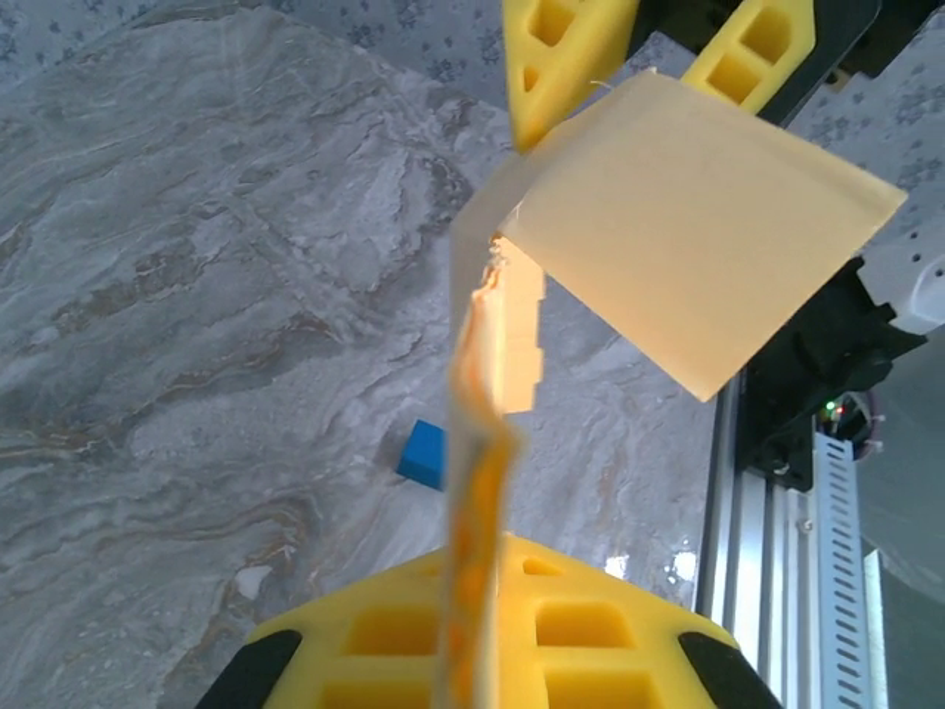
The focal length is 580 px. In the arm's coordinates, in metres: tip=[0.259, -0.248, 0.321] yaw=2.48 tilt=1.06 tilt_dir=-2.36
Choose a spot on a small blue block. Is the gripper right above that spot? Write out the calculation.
Small blue block: pixel (424, 451)
Spot straight below the gripper: (375, 703)
Offset right in the image ≈ 0.016 m
Offset up in the image ≈ 0.150 m
Image right, in the arm's axes = (cos(yaw), sin(yaw)) = (cos(2.48), sin(2.48)) = (-0.789, 0.614)
Image up, in the arm's axes = (-sin(yaw), cos(yaw)) = (-0.614, -0.789)
Move = offset right · image right + offset up · image up = 0.016 · (-0.789, 0.614) + 0.150 · (-0.614, -0.789) = (-0.105, -0.109) m
Goal = tip + move = (0.259, -0.248) + (-0.105, -0.109) = (0.154, -0.357) m
Length of the move = √((-0.105)² + (-0.109)²) = 0.151 m
Lined up (within 0.02 m)? 0.151 ≥ 0.02, so no
